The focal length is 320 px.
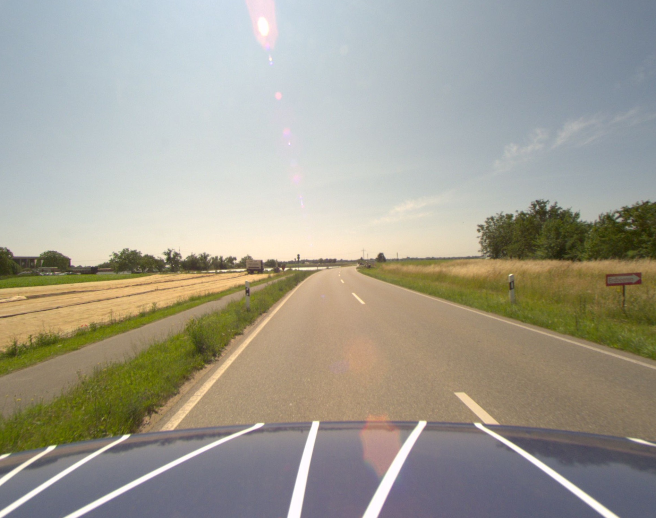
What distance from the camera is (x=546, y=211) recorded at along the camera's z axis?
38171 millimetres

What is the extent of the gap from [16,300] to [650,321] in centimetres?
4161

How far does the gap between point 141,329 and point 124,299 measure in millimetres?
16540

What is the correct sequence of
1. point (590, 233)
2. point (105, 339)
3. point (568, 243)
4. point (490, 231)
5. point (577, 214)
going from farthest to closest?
point (490, 231), point (577, 214), point (568, 243), point (590, 233), point (105, 339)

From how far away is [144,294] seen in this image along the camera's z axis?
2791 centimetres

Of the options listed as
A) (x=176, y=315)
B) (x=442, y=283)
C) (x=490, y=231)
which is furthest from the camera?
(x=490, y=231)

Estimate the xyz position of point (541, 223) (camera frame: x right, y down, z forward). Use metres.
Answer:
(24.38, -3.98, 37.31)

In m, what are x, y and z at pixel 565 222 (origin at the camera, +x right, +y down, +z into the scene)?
(26.31, -4.04, 36.29)

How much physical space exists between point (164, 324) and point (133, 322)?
1.87 meters

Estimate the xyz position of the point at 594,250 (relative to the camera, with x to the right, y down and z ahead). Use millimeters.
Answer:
(21433, -640, 26392)

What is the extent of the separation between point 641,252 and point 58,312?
127 feet

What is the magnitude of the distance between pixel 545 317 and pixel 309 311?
21.9 ft

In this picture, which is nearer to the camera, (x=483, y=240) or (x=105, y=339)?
(x=105, y=339)

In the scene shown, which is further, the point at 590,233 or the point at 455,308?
the point at 590,233

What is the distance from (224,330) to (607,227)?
27216 millimetres

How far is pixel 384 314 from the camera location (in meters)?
9.82

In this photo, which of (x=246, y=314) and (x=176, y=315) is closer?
(x=246, y=314)

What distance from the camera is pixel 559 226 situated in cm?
3244

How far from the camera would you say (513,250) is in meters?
39.3

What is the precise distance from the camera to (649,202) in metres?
22.2

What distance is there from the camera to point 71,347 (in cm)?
842

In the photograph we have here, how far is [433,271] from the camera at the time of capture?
92.2 ft

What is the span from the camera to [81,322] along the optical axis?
46.7ft
